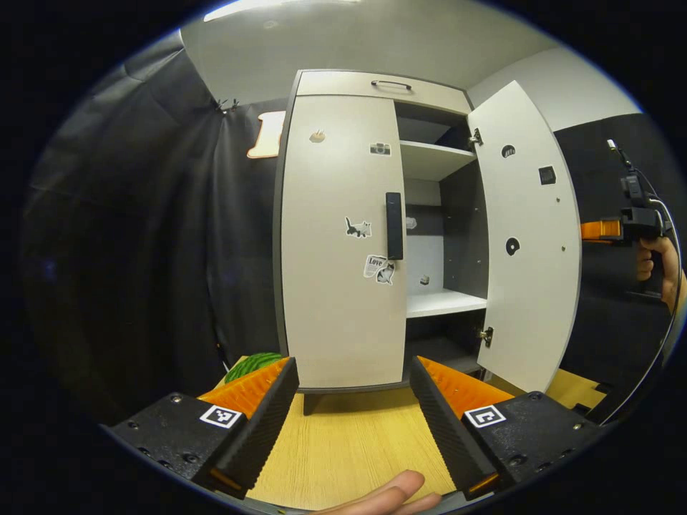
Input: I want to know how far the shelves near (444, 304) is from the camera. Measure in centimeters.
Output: Its depth is about 51.0 centimeters.
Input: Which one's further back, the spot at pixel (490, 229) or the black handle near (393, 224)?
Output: The spot at pixel (490, 229), by depth.
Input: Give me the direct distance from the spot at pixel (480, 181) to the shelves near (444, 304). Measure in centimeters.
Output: Somewhere around 37.1 centimeters.
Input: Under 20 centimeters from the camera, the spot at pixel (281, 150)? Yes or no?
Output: no
